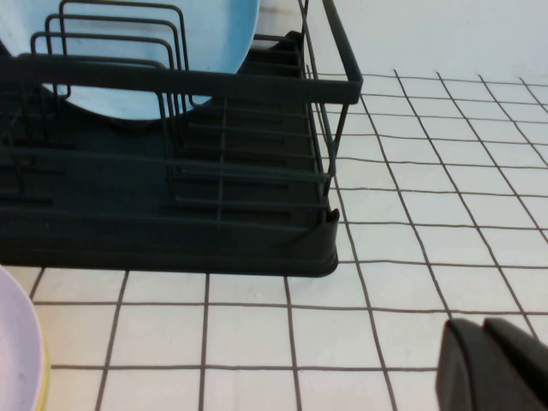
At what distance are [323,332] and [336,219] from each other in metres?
0.08

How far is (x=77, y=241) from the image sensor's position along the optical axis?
13.60 inches

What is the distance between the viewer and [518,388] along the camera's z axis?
8.4 centimetres

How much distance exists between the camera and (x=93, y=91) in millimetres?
401

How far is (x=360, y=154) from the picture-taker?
0.48m

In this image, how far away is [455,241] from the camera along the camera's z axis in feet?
1.33

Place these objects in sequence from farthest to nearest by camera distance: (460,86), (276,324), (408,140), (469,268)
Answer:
(460,86) → (408,140) → (469,268) → (276,324)

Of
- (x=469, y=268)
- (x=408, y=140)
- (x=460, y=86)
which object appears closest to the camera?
(x=469, y=268)

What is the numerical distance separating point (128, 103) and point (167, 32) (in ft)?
0.20

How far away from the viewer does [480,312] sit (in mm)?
355

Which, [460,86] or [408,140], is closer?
[408,140]

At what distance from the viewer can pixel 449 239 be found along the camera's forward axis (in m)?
0.41

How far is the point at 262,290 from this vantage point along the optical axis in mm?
344

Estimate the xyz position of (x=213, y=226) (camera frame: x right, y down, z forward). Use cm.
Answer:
(-3.7, 1.0, 35.6)

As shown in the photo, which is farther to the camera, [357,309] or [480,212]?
[480,212]

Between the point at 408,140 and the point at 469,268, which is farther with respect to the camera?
the point at 408,140

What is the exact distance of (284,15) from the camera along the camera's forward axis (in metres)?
0.52

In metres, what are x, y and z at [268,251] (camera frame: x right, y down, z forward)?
(0.001, 0.027, 0.355)

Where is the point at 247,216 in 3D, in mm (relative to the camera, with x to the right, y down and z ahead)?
(-14, 3, 378)

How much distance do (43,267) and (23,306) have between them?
77mm

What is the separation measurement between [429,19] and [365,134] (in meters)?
0.17

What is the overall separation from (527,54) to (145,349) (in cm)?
55.9

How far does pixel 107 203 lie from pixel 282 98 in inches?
6.75
